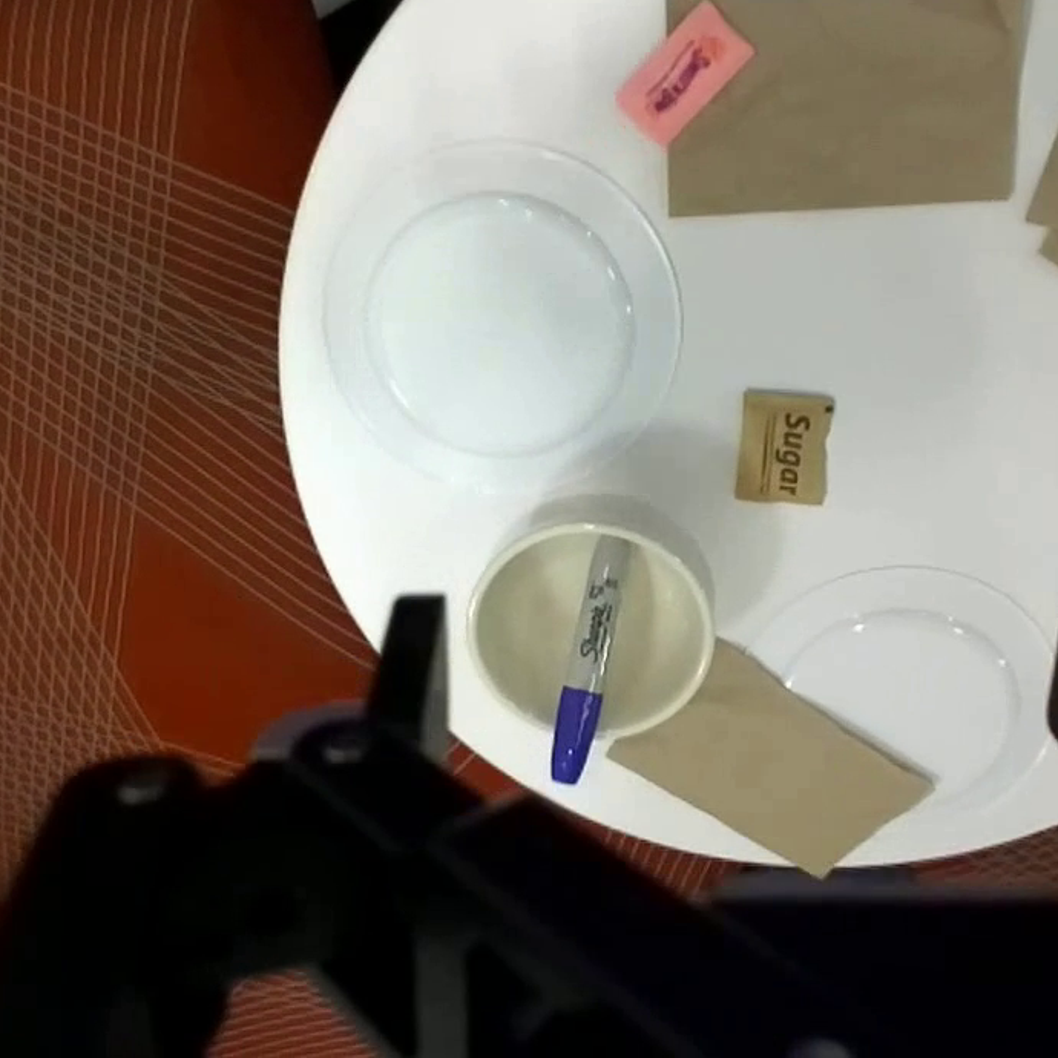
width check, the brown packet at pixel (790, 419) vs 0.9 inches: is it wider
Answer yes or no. Yes
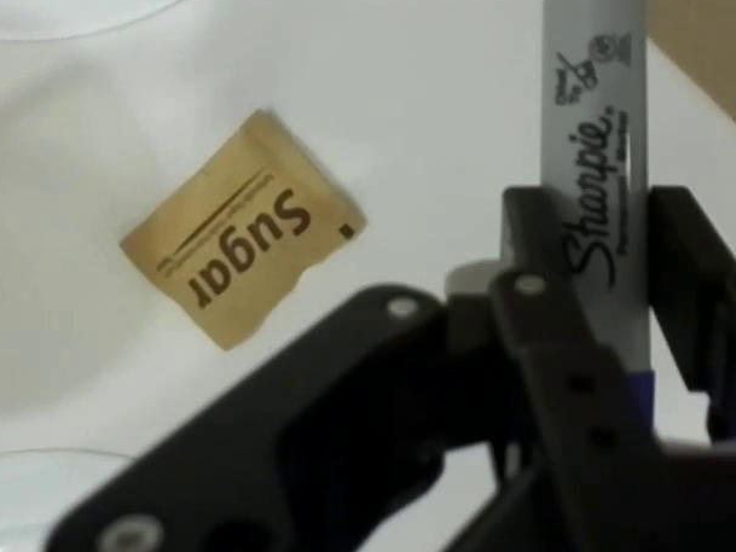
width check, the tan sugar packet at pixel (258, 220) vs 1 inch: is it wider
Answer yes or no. Yes
